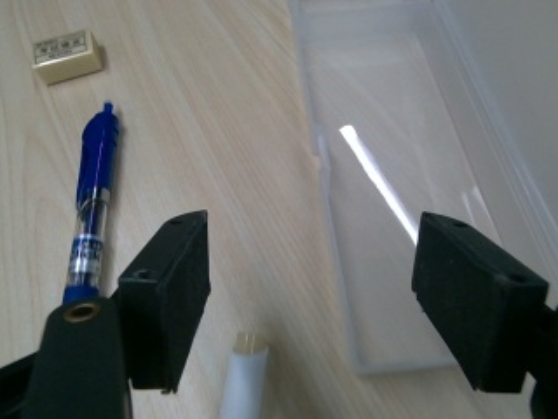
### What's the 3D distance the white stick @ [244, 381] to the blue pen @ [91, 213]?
3.6 in.

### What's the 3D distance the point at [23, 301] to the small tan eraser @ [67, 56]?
5.0 in.

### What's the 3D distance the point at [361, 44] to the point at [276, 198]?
4.2 in.

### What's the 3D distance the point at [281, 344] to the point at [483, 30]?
7.8 in.

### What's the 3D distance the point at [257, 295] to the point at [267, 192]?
1.8 in.

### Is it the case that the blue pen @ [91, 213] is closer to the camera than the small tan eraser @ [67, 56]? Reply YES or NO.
YES.

